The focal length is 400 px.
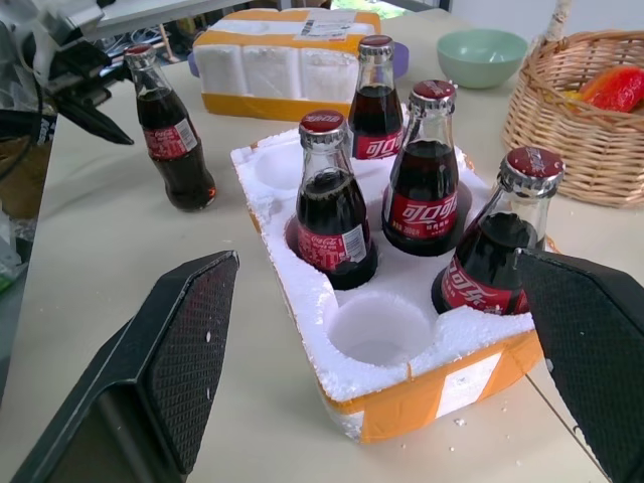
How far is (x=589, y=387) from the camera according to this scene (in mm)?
73

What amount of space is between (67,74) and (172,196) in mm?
155

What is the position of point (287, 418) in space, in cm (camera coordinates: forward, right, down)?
(28.7, -2.2, 12.8)

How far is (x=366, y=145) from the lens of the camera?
350 mm

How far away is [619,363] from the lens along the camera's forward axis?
6.6 centimetres

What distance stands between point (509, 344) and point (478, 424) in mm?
87

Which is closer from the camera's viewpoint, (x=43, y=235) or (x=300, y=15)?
(x=43, y=235)

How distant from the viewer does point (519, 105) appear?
1.442 ft

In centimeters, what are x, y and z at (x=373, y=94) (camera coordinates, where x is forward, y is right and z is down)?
(33.0, 4.7, -12.3)

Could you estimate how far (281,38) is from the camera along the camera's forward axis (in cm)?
53.6

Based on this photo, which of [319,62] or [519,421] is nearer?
[519,421]

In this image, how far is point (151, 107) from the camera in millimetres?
370

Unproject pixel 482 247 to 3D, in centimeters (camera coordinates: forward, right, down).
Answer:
(21.9, 9.1, 0.3)

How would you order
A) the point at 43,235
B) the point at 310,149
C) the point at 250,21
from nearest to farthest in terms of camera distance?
the point at 310,149, the point at 43,235, the point at 250,21

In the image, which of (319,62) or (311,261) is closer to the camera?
(311,261)

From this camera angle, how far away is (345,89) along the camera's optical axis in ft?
1.708

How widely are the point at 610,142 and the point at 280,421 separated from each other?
377 millimetres

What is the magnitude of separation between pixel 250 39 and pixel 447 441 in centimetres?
53.0

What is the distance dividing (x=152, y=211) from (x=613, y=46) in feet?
1.874

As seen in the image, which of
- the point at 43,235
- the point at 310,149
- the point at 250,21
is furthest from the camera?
the point at 250,21

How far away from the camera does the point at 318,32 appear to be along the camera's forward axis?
21.33 inches

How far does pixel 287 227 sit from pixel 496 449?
209 millimetres

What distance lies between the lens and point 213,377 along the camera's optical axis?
0.269 ft
